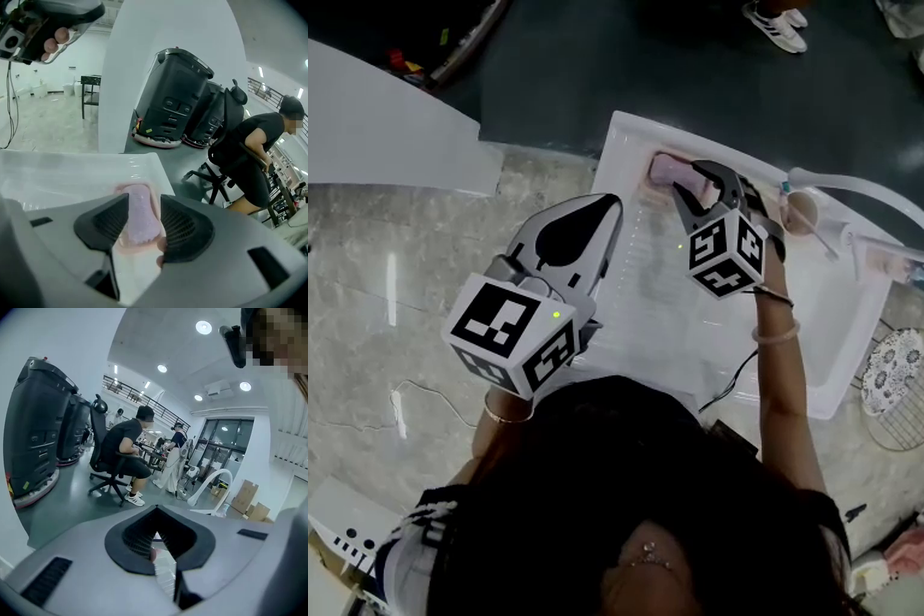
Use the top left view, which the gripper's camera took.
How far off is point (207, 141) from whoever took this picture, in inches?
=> Approx. 63.4 inches.
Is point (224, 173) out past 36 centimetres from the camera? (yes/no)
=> Yes.
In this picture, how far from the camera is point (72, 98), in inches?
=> Approx. 75.0 inches.
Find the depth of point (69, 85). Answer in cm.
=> Approx. 183.5 centimetres.
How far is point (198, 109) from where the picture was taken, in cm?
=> Approx. 123.4 centimetres.
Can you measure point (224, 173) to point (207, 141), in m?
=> Approx. 1.090 metres.
